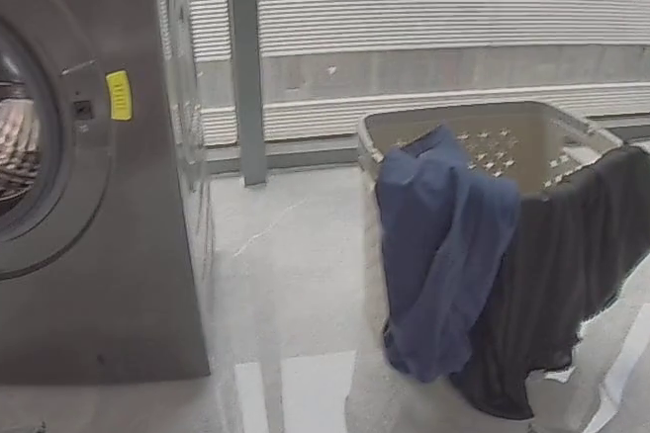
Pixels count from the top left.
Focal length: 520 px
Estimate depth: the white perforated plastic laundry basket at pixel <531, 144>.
87.1 cm
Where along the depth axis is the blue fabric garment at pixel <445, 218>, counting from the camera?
58.0 cm
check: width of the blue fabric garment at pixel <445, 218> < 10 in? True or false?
true
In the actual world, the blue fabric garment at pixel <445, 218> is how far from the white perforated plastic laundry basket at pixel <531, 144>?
40.9 cm
